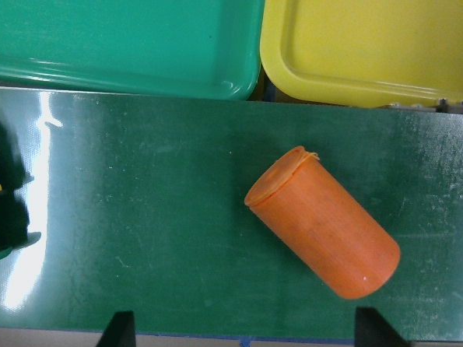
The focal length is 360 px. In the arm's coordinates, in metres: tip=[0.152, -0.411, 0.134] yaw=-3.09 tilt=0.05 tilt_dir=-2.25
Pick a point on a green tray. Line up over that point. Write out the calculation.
Green tray: pixel (164, 47)
Where the gripper would land: (230, 268)
Error right in the image: about -0.043 m
Error up in the image: about 0.156 m
Image right, in the arm's axes = (cos(yaw), sin(yaw)) = (cos(-3.09), sin(-3.09)) = (-0.999, -0.052)
Image up, in the arm's axes = (-sin(yaw), cos(yaw)) = (0.052, -0.999)
Move = error right * image right + error up * image up = -0.043 * (-0.999, -0.052) + 0.156 * (0.052, -0.999) = (0.051, -0.154) m
Target = tip + move = (0.152, -0.411) + (0.051, -0.154) = (0.203, -0.565) m
Length of the move = sqrt(0.051^2 + (-0.154)^2) = 0.162 m
Lined up to begin with (within 0.02 m)? 0.162 >= 0.02, so no
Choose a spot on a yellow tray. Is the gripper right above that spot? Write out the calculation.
Yellow tray: pixel (368, 54)
Where the gripper would land: (230, 268)
Error right in the image: about 0.115 m
Error up in the image: about 0.149 m
Image right, in the arm's axes = (cos(yaw), sin(yaw)) = (cos(-3.09), sin(-3.09)) = (-0.999, -0.052)
Image up, in the arm's axes = (-sin(yaw), cos(yaw)) = (0.052, -0.999)
Move = error right * image right + error up * image up = 0.115 * (-0.999, -0.052) + 0.149 * (0.052, -0.999) = (-0.107, -0.155) m
Target = tip + move = (0.152, -0.411) + (-0.107, -0.155) = (0.045, -0.566) m
Length of the move = sqrt((-0.107)^2 + (-0.155)^2) = 0.188 m
Lined up (within 0.02 m)? 0.188 >= 0.02, so no
